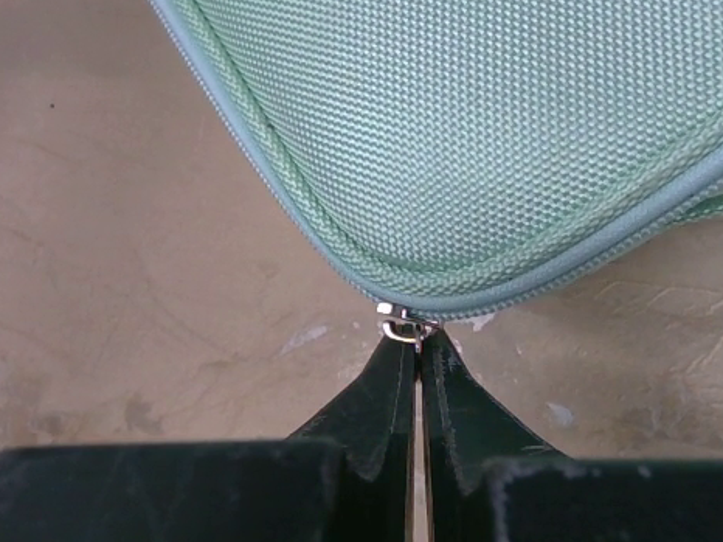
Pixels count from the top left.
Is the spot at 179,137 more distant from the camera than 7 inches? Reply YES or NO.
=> YES
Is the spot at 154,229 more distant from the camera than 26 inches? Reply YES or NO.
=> NO
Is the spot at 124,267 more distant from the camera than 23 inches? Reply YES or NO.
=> NO
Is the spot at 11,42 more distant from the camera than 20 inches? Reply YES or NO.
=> NO
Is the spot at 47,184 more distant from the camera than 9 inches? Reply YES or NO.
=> YES
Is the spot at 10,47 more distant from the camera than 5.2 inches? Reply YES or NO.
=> YES
